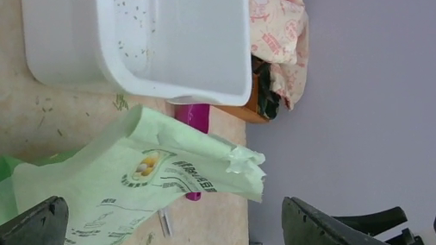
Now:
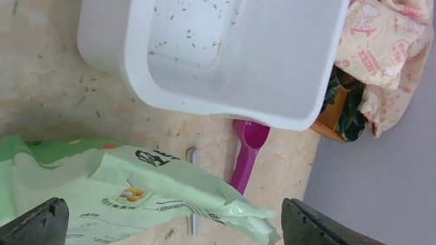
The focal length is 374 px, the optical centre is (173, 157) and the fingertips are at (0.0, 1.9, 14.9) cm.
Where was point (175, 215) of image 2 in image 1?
[169, 197]
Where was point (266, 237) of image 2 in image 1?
[261, 184]
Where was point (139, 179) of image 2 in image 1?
[169, 131]
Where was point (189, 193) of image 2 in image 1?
[205, 142]
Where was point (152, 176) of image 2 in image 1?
[179, 126]
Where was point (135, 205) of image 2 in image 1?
[147, 180]
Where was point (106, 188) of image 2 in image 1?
[130, 158]
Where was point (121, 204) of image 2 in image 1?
[136, 182]
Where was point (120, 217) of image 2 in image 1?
[133, 199]
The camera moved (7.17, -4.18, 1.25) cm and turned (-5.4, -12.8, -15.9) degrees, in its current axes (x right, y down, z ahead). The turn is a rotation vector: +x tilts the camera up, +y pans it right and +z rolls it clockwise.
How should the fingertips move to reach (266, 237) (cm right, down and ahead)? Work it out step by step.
Same point in image 1: (261, 184)
Lens distortion: small
Without the rotation = (261, 184) rotated by (5.4, 12.8, 15.9) degrees = (347, 187)
Disparity in x = 347 − 266 = 81 px
Pixels from centre = 347 − 173 = 174 px
Depth = (focal length × move right − pixels from centre × move ahead) / disparity = (374 × 7.17 − 174 × 1.25) / 81 = (2681.58 − 217.5) / 81 = 2464.08 / 81 = 30.4 cm
Right of the camera = (x − centre x) × depth / focal length = (266 − 173) × 30.4 / 374 = 7.6 cm
Down from the camera = (y − centre y) × depth / focal length = (237 − 157) × 30.4 / 374 = 6.5 cm
From the fingertips = (right, down, depth) − fingertips = (7.6, 6.5, 30.4) − (0.0, 1.9, 14.9) = (7.6, 4.6, 15.5) cm
Between the fingers? no
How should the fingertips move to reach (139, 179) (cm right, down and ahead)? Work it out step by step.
Same point in image 1: (169, 131)
Lens distortion: small
Without the rotation = (169, 131) rotated by (5.4, 12.8, 15.9) degrees = (266, 106)
Disparity in x = 266 − 139 = 127 px
Pixels from centre = 266 − 173 = 93 px
Depth = (focal length × move right − pixels from centre × move ahead) / disparity = (374 × 7.17 − 93 × 1.25) / 127 = (2681.58 − 116.25) / 127 = 2565.33 / 127 = 20.2 cm
Right of the camera = (x − centre x) × depth / focal length = (139 − 173) × 20.2 / 374 = -1.8 cm
Down from the camera = (y − centre y) × depth / focal length = (179 − 157) × 20.2 / 374 = 1.2 cm
From the fingertips = (right, down, depth) − fingertips = (-1.8, 1.2, 20.2) − (0.0, 1.9, 14.9) = (-1.8, -0.7, 5.3) cm
Between the fingers? no
